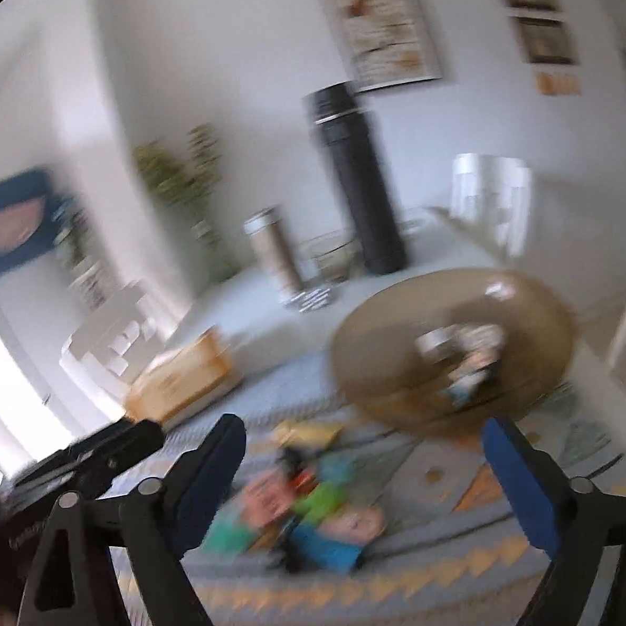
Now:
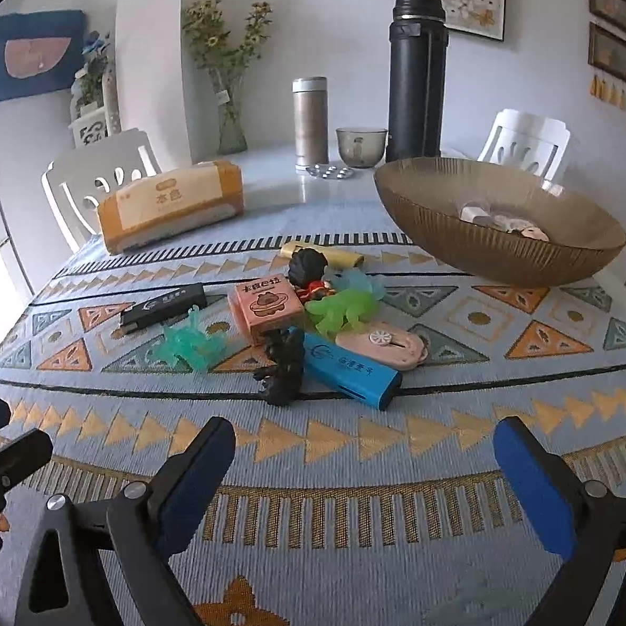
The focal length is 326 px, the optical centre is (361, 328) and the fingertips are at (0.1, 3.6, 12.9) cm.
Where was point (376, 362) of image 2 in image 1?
[347, 543]
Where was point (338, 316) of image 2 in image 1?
[318, 508]
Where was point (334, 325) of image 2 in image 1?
[317, 515]
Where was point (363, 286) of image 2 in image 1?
[335, 475]
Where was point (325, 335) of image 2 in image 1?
[312, 523]
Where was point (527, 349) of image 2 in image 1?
[474, 498]
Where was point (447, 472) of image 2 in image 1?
[396, 613]
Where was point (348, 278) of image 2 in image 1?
[324, 466]
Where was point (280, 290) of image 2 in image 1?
[275, 489]
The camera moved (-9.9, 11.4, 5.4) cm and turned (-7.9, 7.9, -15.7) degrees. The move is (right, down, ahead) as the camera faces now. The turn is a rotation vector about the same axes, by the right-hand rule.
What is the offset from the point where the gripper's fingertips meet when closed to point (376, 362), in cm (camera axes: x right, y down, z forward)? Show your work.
In image 1: (347, 543)
Lens distortion: too large to triangulate
Depth by eye ~ 19.0 cm
Right of the camera = (x - centre x) * depth / focal length = (376 - 361) * 19.0 / 326 = 0.9 cm
Down from the camera = (y - centre y) * depth / focal length = (362 - 328) * 19.0 / 326 = 2.0 cm
From the fingertips = (right, down, depth) - fingertips = (0.9, 2.0, 19.0) - (0.1, 3.6, 12.9) = (0.8, -1.6, 6.1) cm
Is that point where the fingertips would close? no
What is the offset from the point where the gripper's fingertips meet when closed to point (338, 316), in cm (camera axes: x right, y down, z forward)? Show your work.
In image 1: (318, 508)
Lens distortion: too large to triangulate
Depth by eye ~ 21.1 cm
Right of the camera = (x - centre x) * depth / focal length = (338 - 361) * 21.1 / 326 = -1.5 cm
Down from the camera = (y - centre y) * depth / focal length = (316 - 328) * 21.1 / 326 = -0.8 cm
From the fingertips = (right, down, depth) - fingertips = (-1.5, -0.8, 21.1) - (0.1, 3.6, 12.9) = (-1.6, -4.4, 8.2) cm
Is that point where the fingertips would close? no
